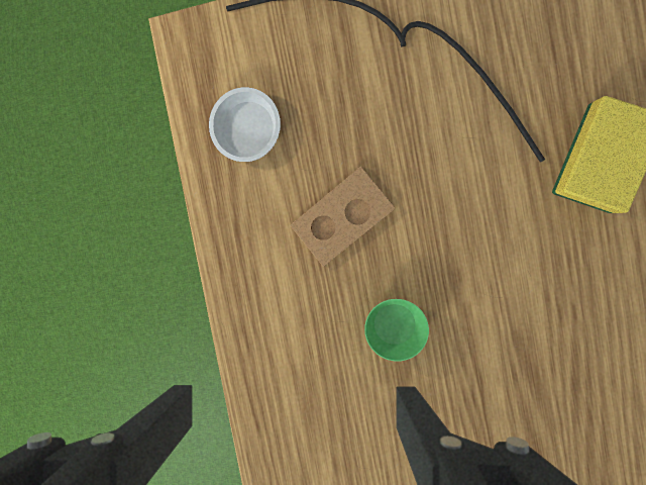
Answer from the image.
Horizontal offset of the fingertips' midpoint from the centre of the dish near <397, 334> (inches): 2.9 inches
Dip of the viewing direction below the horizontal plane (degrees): 83 degrees
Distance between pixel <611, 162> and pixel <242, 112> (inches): 14.4 inches
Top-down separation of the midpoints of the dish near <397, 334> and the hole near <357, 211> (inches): 5.0 inches
